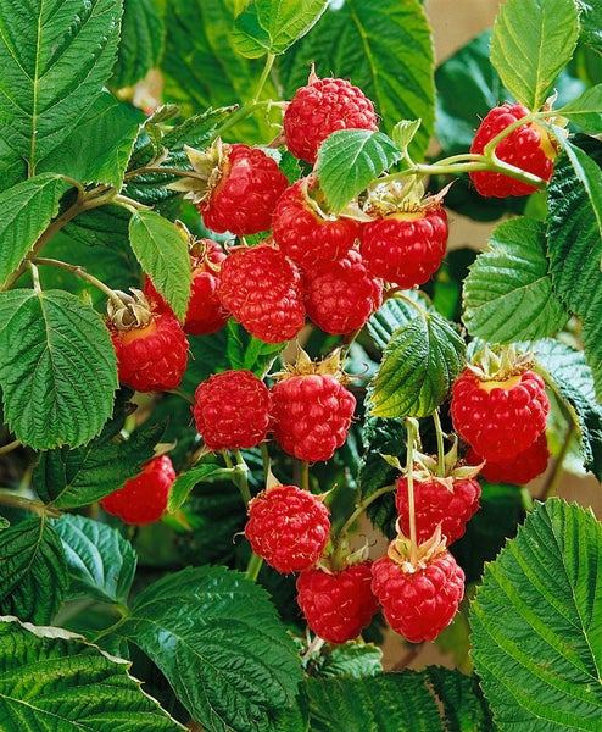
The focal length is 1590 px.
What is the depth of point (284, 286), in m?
0.362
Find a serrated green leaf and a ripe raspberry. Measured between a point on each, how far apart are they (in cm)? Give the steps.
Serrated green leaf: pixel (512, 287), depth ≈ 35.9 cm
Ripe raspberry: pixel (311, 412), depth ≈ 38.0 cm
Offset across the image ≈ 5.4 cm
Depth offset = 38.0 − 35.9 = 2.1 cm
Distance = √(offset across the image² + depth offset²) = √(5.4² + 2.1²) = 5.8 cm
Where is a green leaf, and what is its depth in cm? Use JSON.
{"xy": [373, 704], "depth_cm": 40.5}
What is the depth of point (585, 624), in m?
0.367
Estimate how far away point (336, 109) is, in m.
0.352
